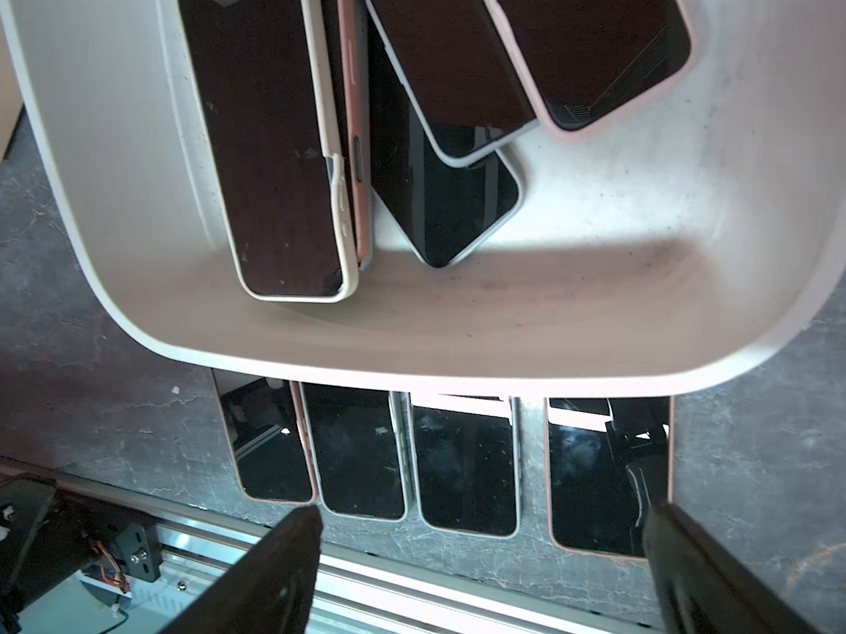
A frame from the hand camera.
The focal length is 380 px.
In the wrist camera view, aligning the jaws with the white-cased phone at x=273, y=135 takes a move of 11 centimetres left and 8 centimetres up.
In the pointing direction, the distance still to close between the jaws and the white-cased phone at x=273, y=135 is 14 centimetres.
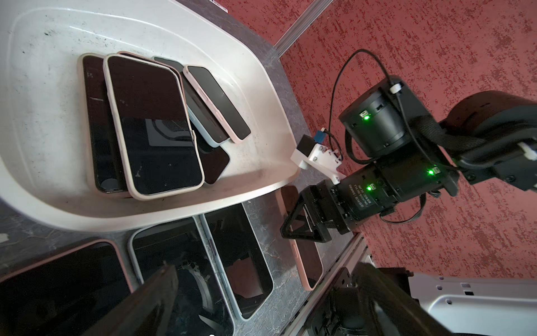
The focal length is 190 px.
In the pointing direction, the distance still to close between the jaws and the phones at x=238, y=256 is 12 centimetres.
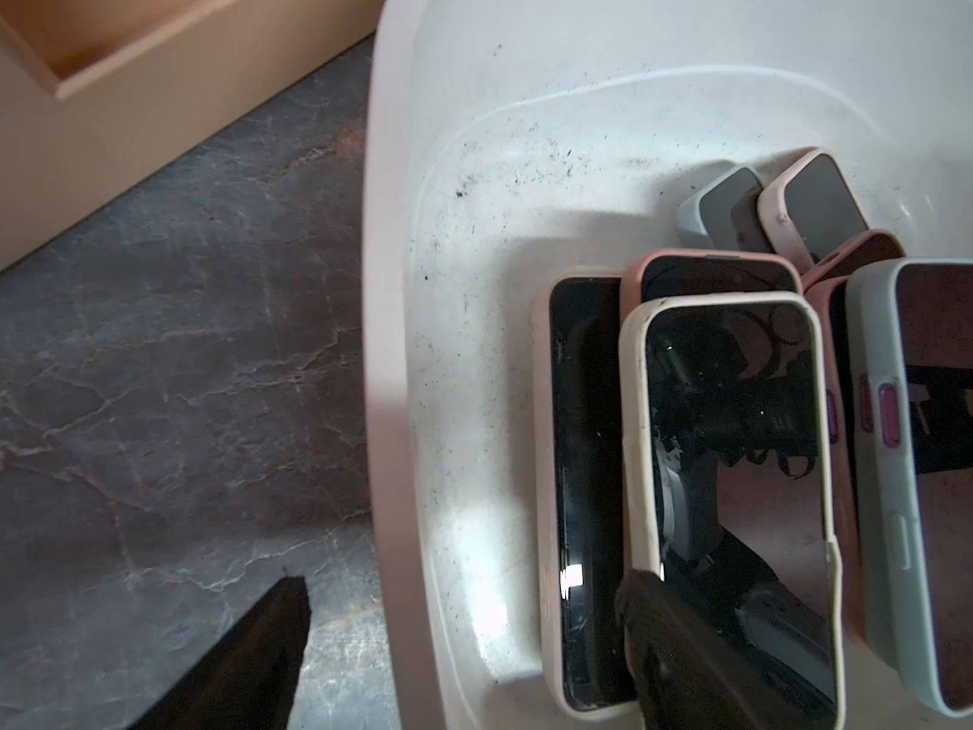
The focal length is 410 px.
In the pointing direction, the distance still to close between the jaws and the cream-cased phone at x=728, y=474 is 4 centimetres.
